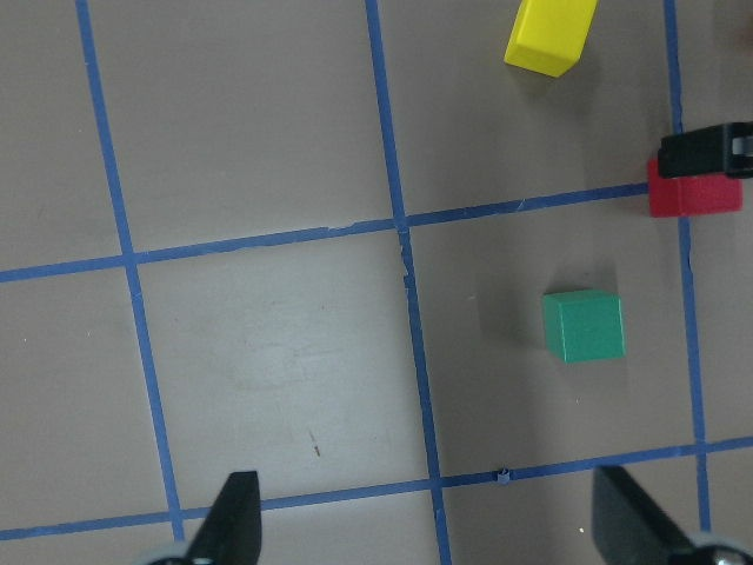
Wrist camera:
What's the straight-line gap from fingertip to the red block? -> 0.360 m
